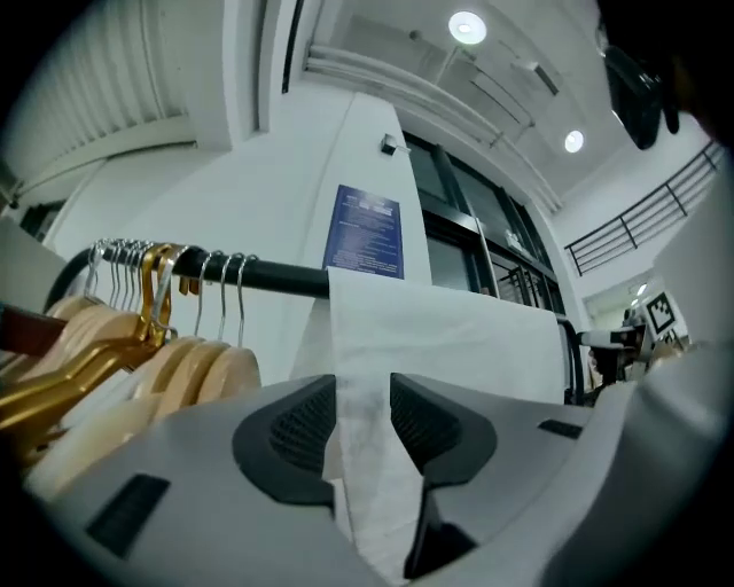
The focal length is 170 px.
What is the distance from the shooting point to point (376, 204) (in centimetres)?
72.5

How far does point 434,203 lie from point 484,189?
2.382 metres

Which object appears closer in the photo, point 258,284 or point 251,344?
point 258,284

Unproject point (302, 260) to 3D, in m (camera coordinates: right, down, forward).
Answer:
(-0.197, -0.092, 0.532)

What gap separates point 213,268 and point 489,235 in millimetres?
2063

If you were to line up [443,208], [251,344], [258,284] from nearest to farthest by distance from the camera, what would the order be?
[258,284] < [251,344] < [443,208]

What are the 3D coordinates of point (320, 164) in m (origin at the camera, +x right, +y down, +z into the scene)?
(-0.214, -0.614, 0.731)

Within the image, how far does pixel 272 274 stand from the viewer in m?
0.123

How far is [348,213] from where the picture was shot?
2.147ft

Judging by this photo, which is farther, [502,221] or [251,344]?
[502,221]

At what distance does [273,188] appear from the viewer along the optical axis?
1.975 ft

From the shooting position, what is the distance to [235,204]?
52.9 centimetres

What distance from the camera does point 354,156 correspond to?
0.835 m

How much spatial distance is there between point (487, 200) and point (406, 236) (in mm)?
2972

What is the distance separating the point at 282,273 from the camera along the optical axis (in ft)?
0.412

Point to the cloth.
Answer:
(459,345)

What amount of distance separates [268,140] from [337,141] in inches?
15.75

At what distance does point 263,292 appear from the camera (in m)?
0.462
